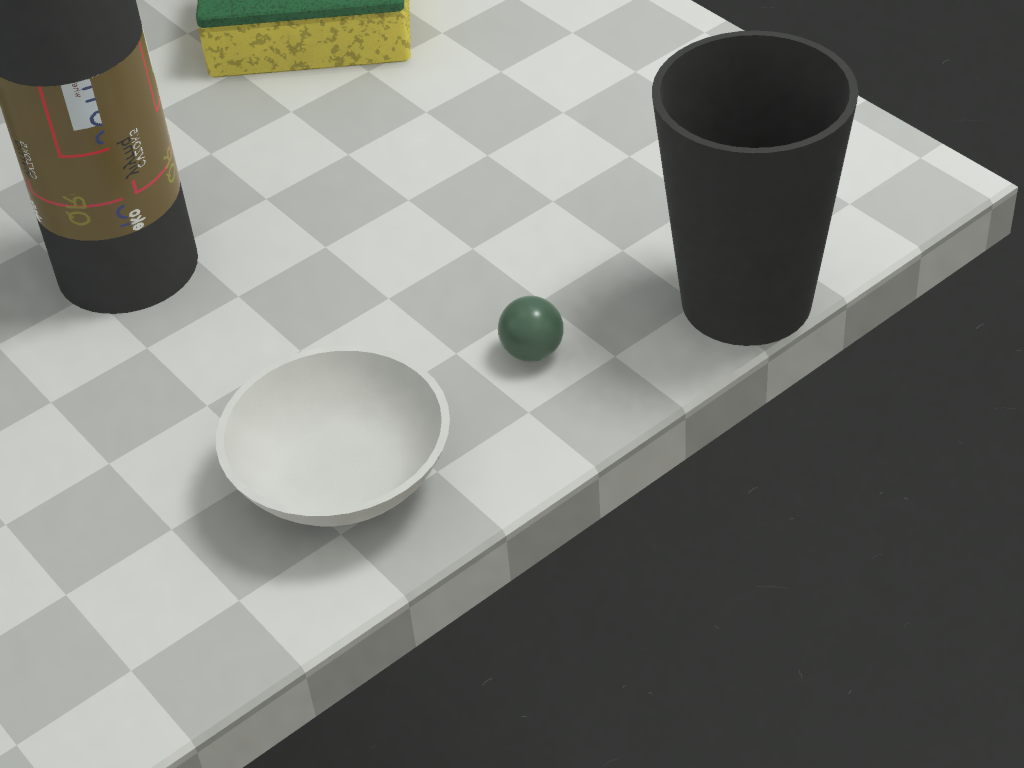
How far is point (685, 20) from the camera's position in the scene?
0.88 meters

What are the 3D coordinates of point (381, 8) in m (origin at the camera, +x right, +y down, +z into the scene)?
(-0.060, -0.174, 0.847)

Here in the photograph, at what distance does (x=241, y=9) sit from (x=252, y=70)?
3.1 cm

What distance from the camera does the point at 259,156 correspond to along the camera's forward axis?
2.709 feet

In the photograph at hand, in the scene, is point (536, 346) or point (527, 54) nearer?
point (536, 346)

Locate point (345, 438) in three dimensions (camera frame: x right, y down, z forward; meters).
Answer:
(-0.063, 0.021, 0.693)

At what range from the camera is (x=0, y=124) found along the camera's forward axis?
2.807 ft

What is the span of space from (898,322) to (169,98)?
1053 millimetres

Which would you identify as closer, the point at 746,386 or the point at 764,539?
the point at 746,386

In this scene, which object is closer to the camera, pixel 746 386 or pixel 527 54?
pixel 746 386

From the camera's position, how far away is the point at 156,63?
883mm

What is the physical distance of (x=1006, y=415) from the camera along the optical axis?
1671 millimetres

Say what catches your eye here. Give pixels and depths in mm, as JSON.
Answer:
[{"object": "ball", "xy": [530, 328], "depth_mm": 703}]

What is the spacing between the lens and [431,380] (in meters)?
0.68

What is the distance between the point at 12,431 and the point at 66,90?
5.32 inches

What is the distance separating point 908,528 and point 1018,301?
317 millimetres

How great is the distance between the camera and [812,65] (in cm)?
68.5

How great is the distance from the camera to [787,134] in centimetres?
71.0
